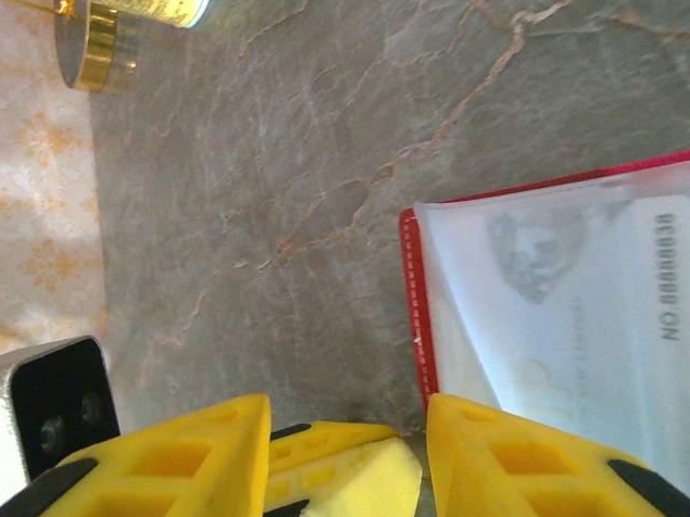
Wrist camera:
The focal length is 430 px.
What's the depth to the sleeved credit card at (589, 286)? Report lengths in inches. 3.5 inches, roughly.
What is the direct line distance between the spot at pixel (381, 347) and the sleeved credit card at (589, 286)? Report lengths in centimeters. Around 7.7 centimeters.
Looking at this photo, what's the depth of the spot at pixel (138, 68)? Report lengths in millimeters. Maybe 318 millimeters.
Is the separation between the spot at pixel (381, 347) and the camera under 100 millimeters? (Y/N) N.
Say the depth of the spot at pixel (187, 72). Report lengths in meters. Roughly 0.254 meters from the viewpoint.
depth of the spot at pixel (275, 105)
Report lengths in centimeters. About 18.9 centimeters.
